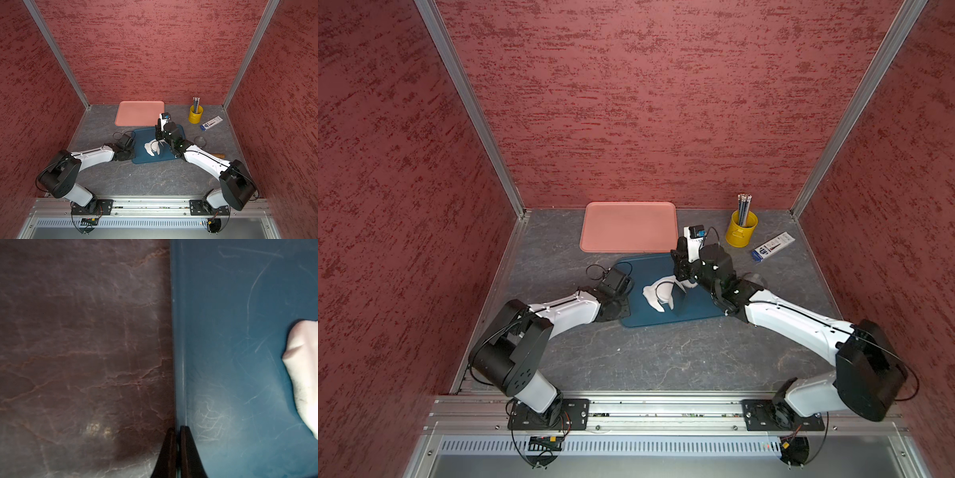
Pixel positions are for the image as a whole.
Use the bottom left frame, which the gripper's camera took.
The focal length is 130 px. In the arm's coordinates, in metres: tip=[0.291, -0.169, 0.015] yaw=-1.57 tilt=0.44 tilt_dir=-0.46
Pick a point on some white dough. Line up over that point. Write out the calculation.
White dough: at (307, 383)
Spot straight below the gripper: (177, 431)
Gap right in the picture: about 0.101 m
Gap up in the picture: about 0.030 m
Picture right, in the arm's axes = (cos(yaw), sin(yaw)) = (cos(-1.57), sin(-1.57)) = (0.001, -1.000)
Picture up, in the arm's axes = (-sin(yaw), cos(yaw)) = (1.000, 0.001)
Move = gap right * picture right + gap up * picture up = 0.101 * (0.001, -1.000) + 0.030 * (1.000, 0.001) = (0.030, -0.101) m
Target = tip + move = (0.291, -0.169) + (0.030, -0.101) = (0.321, -0.270) m
Length of the move = sqrt(0.030^2 + (-0.101)^2) = 0.105 m
Lined up already (within 0.02 m)? 0.105 >= 0.02, so no
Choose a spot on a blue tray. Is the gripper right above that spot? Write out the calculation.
Blue tray: at (226, 322)
Spot straight below the gripper: (177, 431)
Gap right in the picture: about 0.034 m
Gap up in the picture: about 0.074 m
Picture right, in the arm's axes = (cos(yaw), sin(yaw)) = (cos(-1.57), sin(-1.57)) = (0.001, -1.000)
Picture up, in the arm's axes = (-sin(yaw), cos(yaw)) = (1.000, 0.001)
Move = gap right * picture right + gap up * picture up = 0.034 * (0.001, -1.000) + 0.074 * (1.000, 0.001) = (0.074, -0.034) m
Target = tip + move = (0.291, -0.169) + (0.074, -0.034) = (0.365, -0.203) m
Length of the move = sqrt(0.074^2 + (-0.034)^2) = 0.081 m
Lined up (within 0.02 m)? 0.081 >= 0.02, so no
